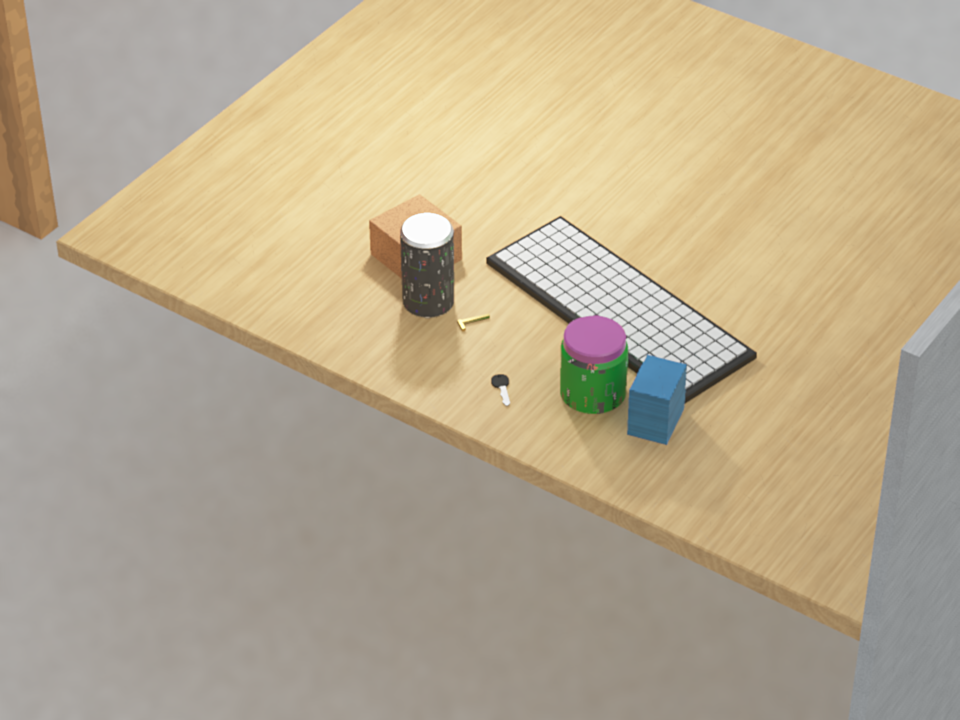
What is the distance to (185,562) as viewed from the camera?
394.9 cm

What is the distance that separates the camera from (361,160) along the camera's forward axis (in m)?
3.397

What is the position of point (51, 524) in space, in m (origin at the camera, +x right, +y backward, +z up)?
(-0.684, -4.012, -0.263)

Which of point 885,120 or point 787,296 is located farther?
point 885,120

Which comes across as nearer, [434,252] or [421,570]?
[434,252]

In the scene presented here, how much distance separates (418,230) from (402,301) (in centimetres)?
11.8

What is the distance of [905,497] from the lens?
8.627 ft

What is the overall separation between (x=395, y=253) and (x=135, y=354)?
1225mm

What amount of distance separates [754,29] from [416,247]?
0.796 metres

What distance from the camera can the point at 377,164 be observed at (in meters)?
3.390

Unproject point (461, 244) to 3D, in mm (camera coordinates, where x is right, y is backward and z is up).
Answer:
(-24, -3221, 148)

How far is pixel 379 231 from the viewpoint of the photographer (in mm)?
3202

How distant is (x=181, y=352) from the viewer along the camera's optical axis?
14.158ft

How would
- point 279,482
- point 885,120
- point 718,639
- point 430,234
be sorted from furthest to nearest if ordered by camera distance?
point 279,482
point 718,639
point 885,120
point 430,234

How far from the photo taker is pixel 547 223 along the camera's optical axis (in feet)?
10.734

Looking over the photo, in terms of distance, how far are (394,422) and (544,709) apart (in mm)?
663

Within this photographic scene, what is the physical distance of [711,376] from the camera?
305.1 cm
